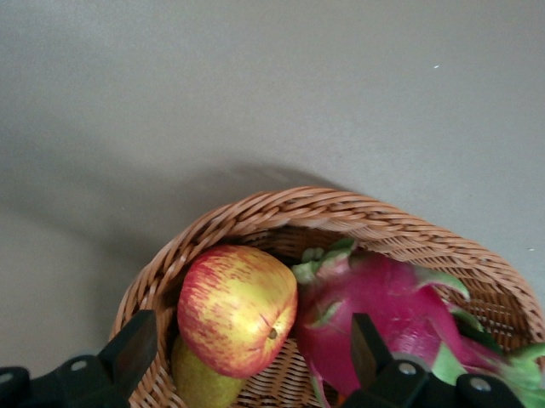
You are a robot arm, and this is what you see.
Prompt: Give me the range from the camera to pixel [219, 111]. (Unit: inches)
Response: The depth is 9.4 inches.

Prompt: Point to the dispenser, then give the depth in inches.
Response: This photo doesn't show any dispenser.

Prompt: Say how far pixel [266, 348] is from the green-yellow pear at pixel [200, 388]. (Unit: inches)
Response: The distance is about 2.9 inches.

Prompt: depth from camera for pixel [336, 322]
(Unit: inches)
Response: The depth is 7.8 inches.

